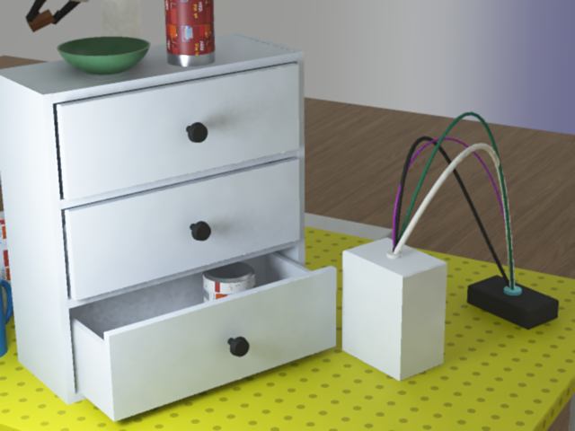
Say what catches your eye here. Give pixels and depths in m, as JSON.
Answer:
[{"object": "block", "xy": [41, 21], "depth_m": 2.566}]

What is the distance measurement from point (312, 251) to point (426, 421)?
23.90 inches

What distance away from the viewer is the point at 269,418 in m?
1.585

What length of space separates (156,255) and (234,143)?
0.609 feet

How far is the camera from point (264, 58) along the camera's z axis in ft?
5.440

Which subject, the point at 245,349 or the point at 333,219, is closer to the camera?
the point at 245,349

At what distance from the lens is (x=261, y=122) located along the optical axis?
5.481 feet

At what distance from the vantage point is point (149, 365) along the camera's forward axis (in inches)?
61.53

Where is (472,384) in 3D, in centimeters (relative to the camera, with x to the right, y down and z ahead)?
(25.5, 23.3, 166.8)

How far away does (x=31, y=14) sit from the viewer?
8.311 feet

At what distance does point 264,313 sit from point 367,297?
0.488 ft

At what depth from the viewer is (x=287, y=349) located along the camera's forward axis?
1698 millimetres

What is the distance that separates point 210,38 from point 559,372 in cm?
67.2

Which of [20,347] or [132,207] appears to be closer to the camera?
[132,207]

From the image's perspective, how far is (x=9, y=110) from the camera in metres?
1.574

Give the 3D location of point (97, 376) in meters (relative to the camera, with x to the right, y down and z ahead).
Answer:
(-0.247, 0.210, 1.573)

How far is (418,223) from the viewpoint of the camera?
4.907 metres

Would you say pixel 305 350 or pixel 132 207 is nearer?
pixel 132 207
